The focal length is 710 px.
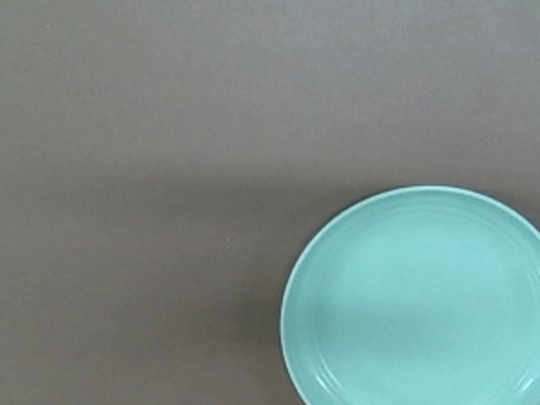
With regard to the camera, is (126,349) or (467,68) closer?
(467,68)

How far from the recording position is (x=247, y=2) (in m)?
0.469

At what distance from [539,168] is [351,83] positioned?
13.9cm

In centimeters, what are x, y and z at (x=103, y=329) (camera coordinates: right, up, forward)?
(-12.1, -9.3, 52.3)

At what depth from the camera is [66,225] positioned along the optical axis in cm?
51.2

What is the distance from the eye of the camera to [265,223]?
49.4cm

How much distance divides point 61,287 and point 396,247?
0.243 meters

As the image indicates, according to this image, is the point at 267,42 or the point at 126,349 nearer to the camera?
the point at 267,42

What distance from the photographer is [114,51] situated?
486 millimetres

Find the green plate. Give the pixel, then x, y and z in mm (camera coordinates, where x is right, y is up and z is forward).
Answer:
(431, 325), at (114, -87, 487)

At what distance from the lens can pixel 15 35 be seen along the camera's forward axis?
492 mm

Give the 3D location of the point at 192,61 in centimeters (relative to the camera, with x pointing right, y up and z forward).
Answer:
(-5.1, 9.4, 48.0)

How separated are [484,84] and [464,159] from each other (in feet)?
0.167

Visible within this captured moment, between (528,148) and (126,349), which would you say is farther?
(126,349)

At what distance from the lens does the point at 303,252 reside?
1.531 feet

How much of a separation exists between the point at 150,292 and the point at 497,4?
0.308 metres

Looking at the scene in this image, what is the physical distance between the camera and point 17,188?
1.677ft

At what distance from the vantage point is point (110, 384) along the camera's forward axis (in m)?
0.530
